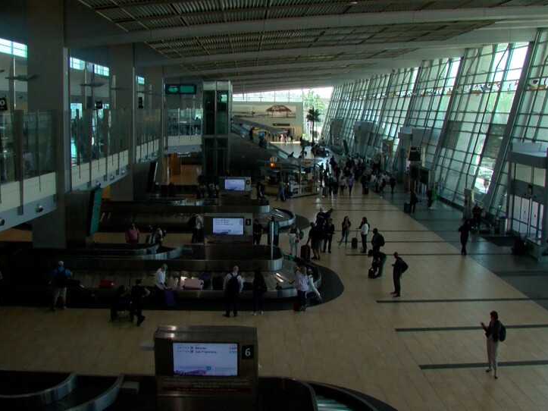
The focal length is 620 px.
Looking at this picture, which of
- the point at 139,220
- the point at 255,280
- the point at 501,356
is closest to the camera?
the point at 501,356

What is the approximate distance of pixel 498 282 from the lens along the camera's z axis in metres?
15.8

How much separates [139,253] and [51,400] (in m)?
9.16

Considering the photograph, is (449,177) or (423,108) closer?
(449,177)

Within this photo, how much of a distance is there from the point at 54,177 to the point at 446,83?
27873 millimetres

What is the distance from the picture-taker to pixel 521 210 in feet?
70.5

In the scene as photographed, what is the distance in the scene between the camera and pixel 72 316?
41.0 feet

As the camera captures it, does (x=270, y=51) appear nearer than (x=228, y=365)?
No

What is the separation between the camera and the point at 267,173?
40.6m

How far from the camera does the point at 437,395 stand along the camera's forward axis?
29.6ft

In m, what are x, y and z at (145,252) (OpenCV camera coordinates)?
(-3.37, 1.25, 16.39)

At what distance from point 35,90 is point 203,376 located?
10.7m

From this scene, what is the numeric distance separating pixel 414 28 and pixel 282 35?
4756 mm

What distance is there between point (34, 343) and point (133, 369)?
229cm

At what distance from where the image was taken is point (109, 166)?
20397 mm

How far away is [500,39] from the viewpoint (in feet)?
83.5

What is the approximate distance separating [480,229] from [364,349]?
45.2 feet

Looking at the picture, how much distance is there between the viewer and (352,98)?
229 feet

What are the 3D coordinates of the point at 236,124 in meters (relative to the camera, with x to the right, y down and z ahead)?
(-3.12, -6.81, 52.14)

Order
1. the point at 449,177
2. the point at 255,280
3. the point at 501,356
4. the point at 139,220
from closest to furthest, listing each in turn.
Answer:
the point at 501,356
the point at 255,280
the point at 139,220
the point at 449,177

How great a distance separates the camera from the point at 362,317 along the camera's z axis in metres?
12.8

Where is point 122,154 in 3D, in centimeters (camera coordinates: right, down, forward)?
(-551, -186, 2265)

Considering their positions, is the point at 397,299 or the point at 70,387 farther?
the point at 397,299
